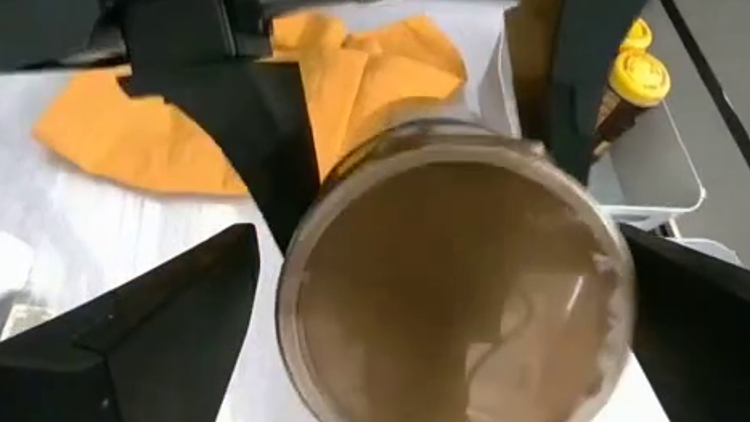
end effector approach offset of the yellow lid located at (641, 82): 0.32 m
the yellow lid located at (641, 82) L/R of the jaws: right
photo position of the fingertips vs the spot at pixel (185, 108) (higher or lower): lower
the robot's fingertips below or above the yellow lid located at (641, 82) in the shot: below
